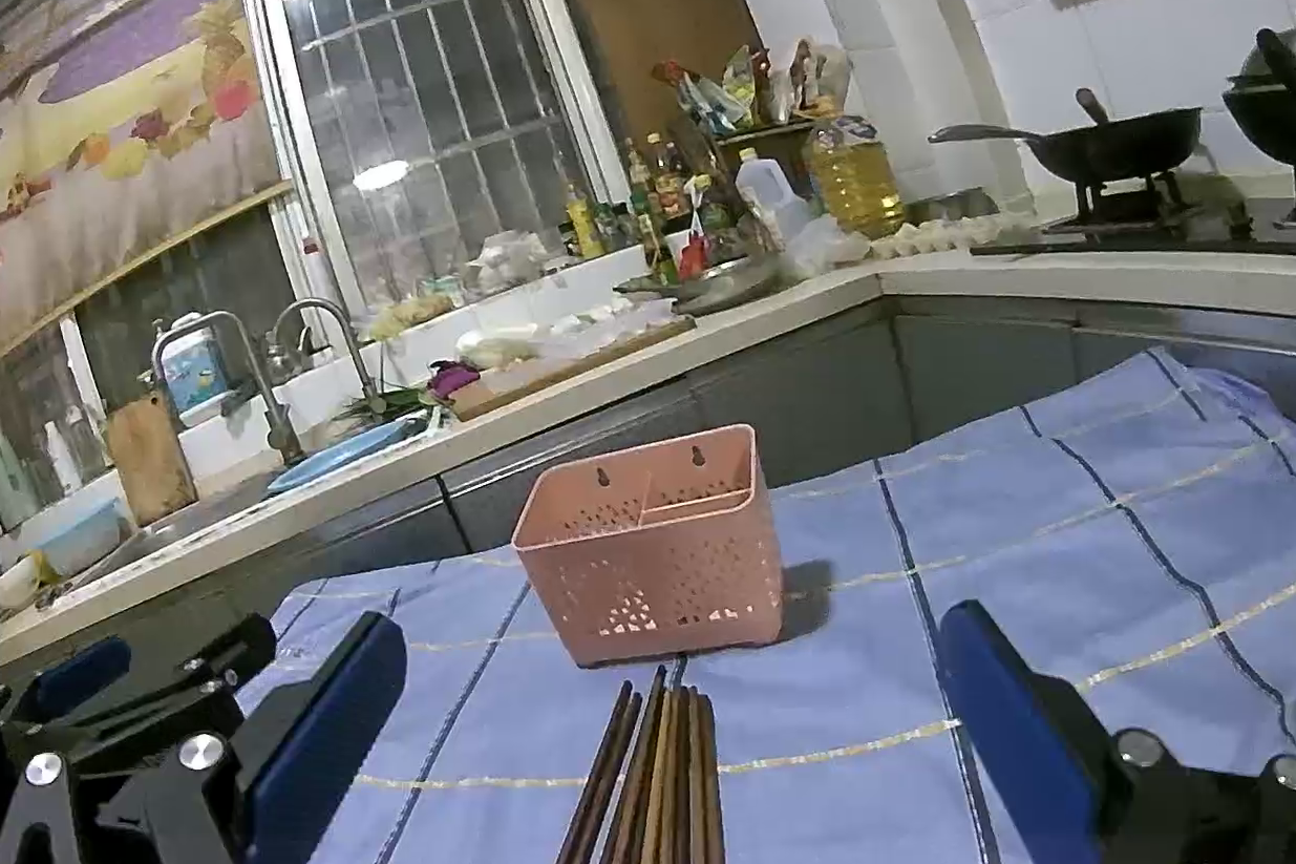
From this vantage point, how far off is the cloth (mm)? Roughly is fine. Approx. 355 millimeters.
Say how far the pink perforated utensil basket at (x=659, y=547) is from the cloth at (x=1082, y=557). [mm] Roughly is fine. Approx. 278 millimeters.
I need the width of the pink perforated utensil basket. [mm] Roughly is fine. Approx. 164 millimeters.
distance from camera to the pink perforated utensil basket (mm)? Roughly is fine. Approx. 391 millimeters.
